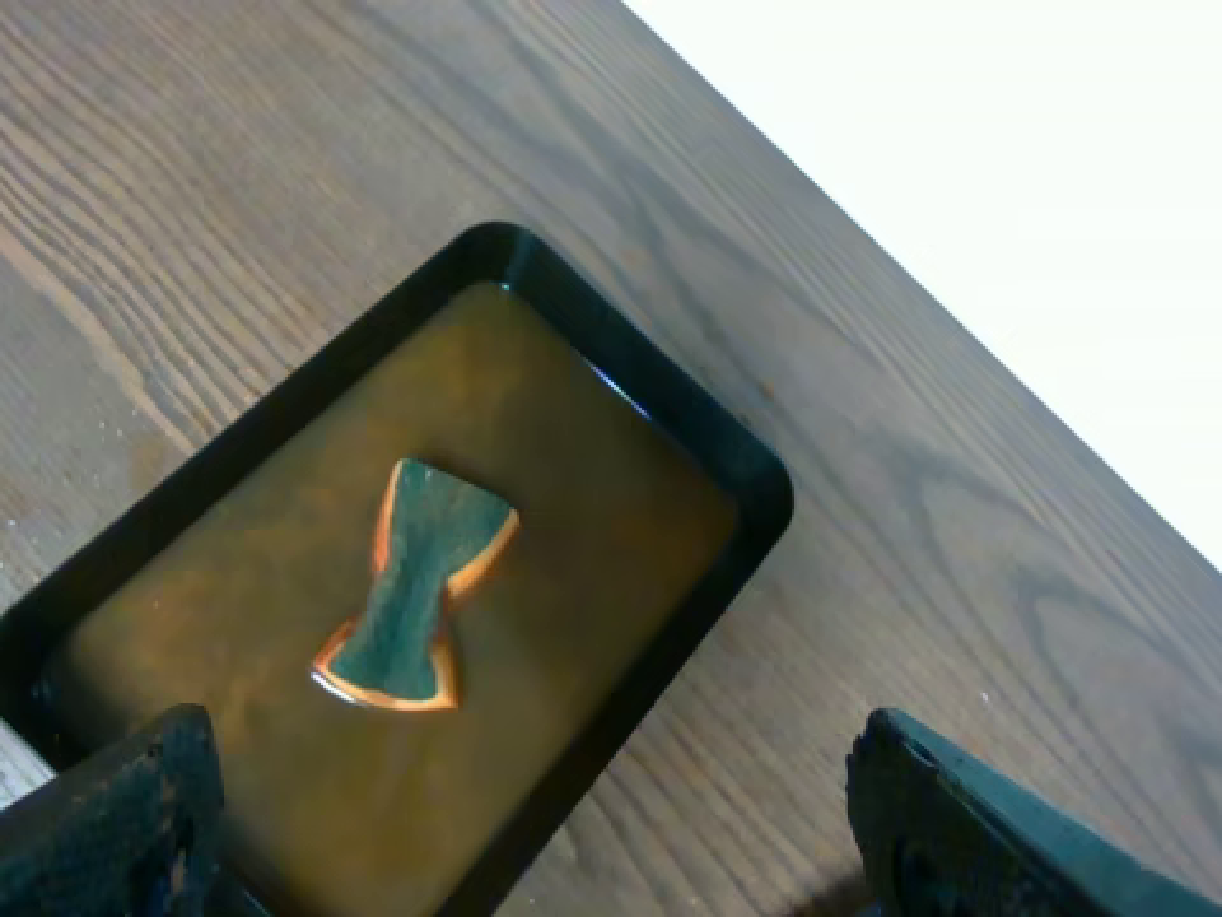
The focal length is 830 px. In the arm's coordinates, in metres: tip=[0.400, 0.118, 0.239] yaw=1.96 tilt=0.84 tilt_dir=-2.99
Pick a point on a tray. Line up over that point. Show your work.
Tray: pixel (75, 612)
Going straight down, the gripper lands at: (371, 757)
Offset right in the image ≈ -0.111 m
Offset up in the image ≈ 0.048 m
Image right, in the arm's axes = (cos(yaw), sin(yaw)) = (cos(1.96), sin(1.96)) = (-0.379, 0.925)
Image up, in the arm's axes = (-sin(yaw), cos(yaw)) = (-0.925, -0.379)
Move = offset right · image right + offset up · image up = -0.111 · (-0.379, 0.925) + 0.048 · (-0.925, -0.379) = (-0.002, -0.121) m
Goal = tip + move = (0.400, 0.118) + (-0.002, -0.121) = (0.398, -0.003) m
Distance to move = √((-0.002)² + (-0.121)²) = 0.121 m
Lined up before the move (within 0.02 m)? 0.121 ≥ 0.02, so no
